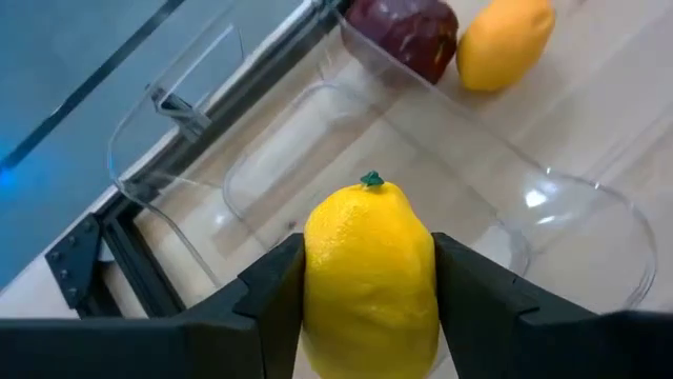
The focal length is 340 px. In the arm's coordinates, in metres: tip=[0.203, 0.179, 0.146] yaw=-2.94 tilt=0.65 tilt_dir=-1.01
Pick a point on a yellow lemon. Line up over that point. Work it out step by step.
Yellow lemon: pixel (370, 279)
Spot straight below the gripper: (370, 251)
Gap right in the picture: about 0.003 m
Gap up in the picture: about -0.008 m
Picture right, in the arm's axes = (cos(yaw), sin(yaw)) = (cos(-2.94), sin(-2.94)) = (-0.980, -0.200)
Picture up, in the arm's axes = (-sin(yaw), cos(yaw)) = (0.200, -0.980)
Move = gap right * picture right + gap up * picture up = 0.003 * (-0.980, -0.200) + (-0.008) * (0.200, -0.980) = (-0.005, 0.007) m
Goal = tip + move = (0.203, 0.179) + (-0.005, 0.007) = (0.198, 0.186) m
Length of the move = sqrt((-0.005)^2 + 0.007^2) = 0.009 m
Lined up before the move (within 0.02 m)? 0.009 < 0.02, so yes
